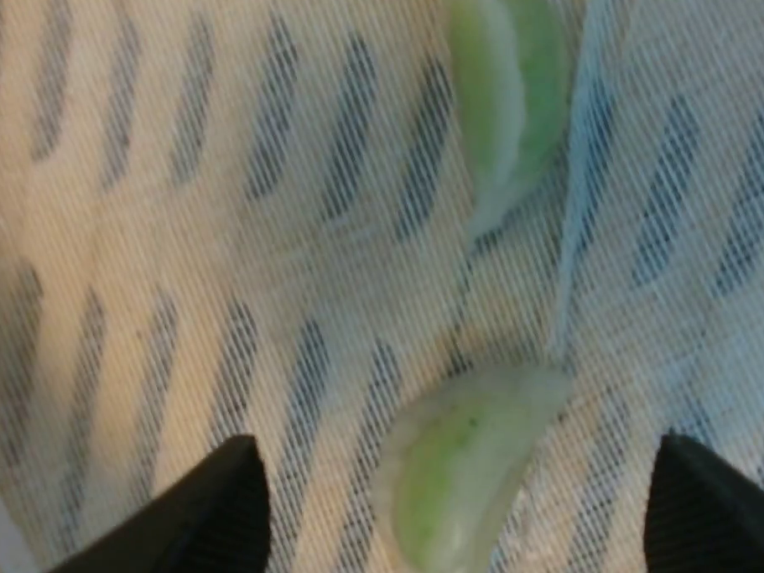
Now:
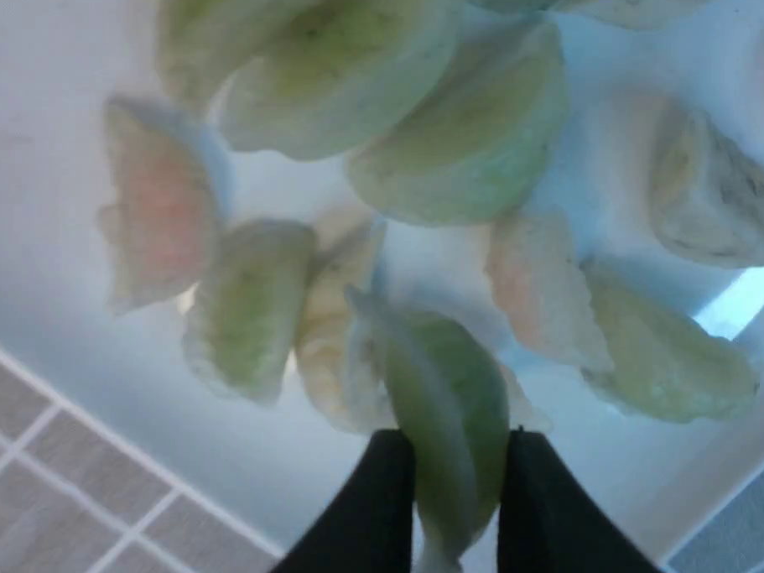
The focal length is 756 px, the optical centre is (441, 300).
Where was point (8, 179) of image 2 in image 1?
out of view
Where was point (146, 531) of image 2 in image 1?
out of view
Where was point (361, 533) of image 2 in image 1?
on the gripper
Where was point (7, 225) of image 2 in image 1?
out of view
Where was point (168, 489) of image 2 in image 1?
out of view
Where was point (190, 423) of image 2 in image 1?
out of view
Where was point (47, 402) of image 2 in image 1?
out of view
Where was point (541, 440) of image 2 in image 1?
on the gripper
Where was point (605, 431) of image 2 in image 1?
out of view
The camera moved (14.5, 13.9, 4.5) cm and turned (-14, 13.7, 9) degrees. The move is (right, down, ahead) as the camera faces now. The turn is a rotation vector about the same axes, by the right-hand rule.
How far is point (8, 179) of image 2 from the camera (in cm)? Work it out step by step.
In image 1: out of view, so can't triangulate
Depth by eye ≈ 17.2 cm
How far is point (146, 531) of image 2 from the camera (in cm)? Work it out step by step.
In image 1: out of view, so can't triangulate
Depth by eye ≈ 20.7 cm
